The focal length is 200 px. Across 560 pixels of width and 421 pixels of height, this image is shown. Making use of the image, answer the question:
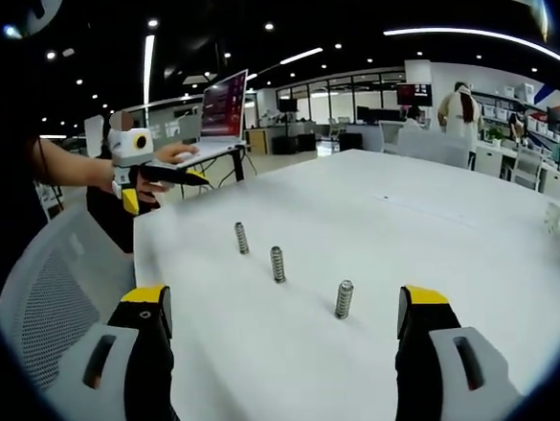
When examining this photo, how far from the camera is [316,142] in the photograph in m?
5.846

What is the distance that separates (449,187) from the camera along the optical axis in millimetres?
505

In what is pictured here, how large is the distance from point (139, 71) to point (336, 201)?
515.2cm

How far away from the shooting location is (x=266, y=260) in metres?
0.327

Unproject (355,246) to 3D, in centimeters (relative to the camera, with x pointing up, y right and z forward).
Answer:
(-6.4, 13.0, 33.1)

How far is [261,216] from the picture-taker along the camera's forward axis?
1.562 feet

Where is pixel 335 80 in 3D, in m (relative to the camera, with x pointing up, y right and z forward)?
(3.964, 1.718, 5.136)

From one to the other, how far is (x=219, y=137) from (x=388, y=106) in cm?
591.2

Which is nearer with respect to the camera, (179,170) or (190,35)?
(179,170)

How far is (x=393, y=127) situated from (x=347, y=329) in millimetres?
2667

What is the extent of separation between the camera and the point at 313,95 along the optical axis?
5536 mm

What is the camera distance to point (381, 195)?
51.2 cm

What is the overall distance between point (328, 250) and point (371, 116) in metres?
5.527

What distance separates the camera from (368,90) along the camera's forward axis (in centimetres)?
486.5

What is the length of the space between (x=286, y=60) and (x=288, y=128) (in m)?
1.923

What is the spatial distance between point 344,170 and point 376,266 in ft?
1.842

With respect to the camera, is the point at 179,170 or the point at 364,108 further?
the point at 364,108

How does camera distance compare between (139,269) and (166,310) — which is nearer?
(166,310)

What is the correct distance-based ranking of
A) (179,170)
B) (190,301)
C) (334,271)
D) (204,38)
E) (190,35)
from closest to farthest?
1. (190,301)
2. (334,271)
3. (179,170)
4. (190,35)
5. (204,38)

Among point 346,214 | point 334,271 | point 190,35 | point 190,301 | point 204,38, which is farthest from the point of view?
point 204,38

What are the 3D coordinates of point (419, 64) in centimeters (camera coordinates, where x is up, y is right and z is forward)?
(370.5, 365.8, 327.1)

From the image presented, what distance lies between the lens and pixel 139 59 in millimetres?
2532

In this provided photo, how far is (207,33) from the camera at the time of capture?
8.480 feet
